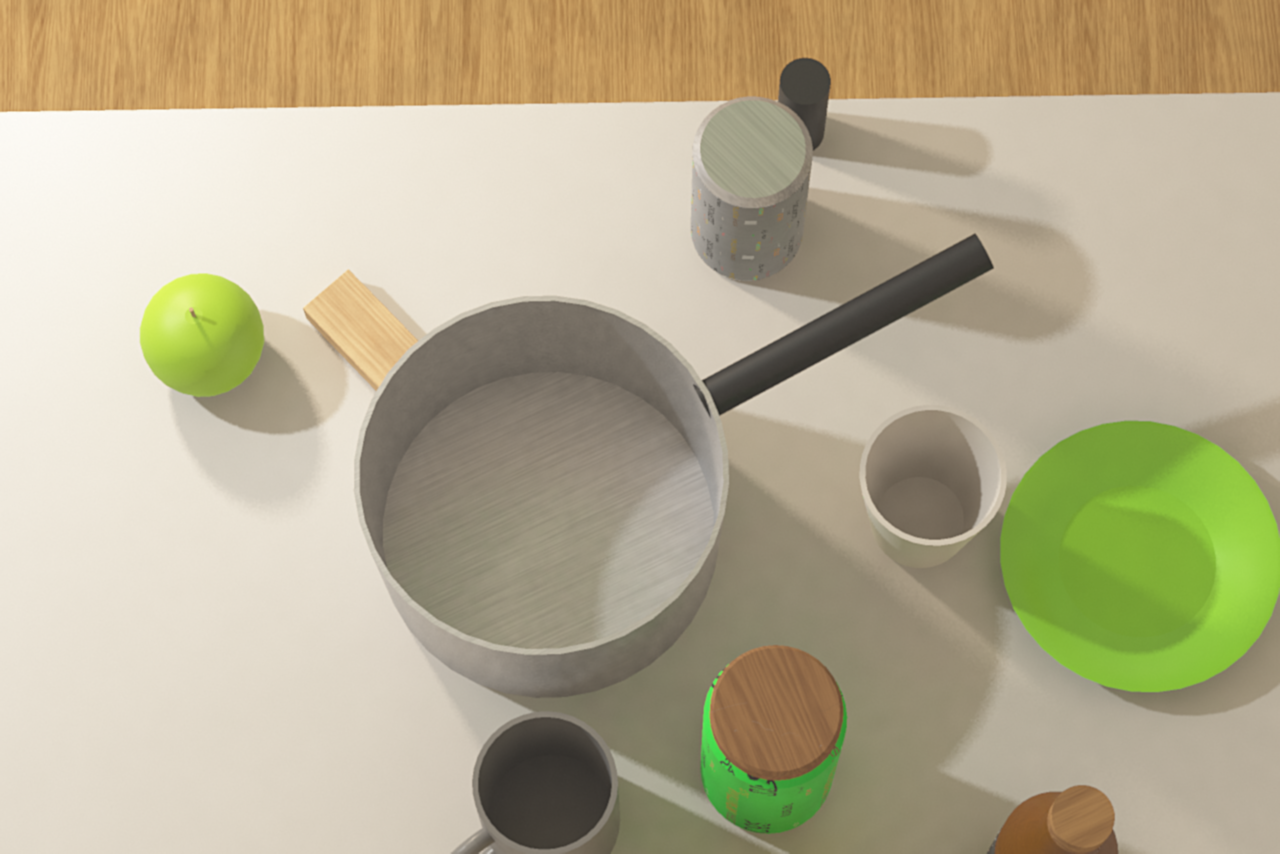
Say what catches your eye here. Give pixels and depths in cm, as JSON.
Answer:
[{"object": "jar", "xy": [771, 738], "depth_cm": 153.1}, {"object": "block", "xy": [359, 327], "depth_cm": 174.3}]

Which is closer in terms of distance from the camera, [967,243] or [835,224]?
[967,243]

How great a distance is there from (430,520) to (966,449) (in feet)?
1.002

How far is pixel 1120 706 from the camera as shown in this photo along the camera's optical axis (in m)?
1.691

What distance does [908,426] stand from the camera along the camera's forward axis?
5.460ft

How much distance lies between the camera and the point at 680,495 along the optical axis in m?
1.726

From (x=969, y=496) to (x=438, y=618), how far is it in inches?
12.04

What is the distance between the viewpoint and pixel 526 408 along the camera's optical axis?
1743mm

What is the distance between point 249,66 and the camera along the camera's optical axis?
2519 mm

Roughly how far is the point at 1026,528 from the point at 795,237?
0.693 ft

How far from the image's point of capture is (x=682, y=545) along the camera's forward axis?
67.60 inches

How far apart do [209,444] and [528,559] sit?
0.197m

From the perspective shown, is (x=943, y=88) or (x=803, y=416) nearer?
(x=803, y=416)

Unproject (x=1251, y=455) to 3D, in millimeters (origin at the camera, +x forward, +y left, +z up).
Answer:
(1736, -349, -16)

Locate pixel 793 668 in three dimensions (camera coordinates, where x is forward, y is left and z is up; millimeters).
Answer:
(1542, -78, -123)

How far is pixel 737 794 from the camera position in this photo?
158.4 cm

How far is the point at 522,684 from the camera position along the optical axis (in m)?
1.664

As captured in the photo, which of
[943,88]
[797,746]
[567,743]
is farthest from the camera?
[943,88]
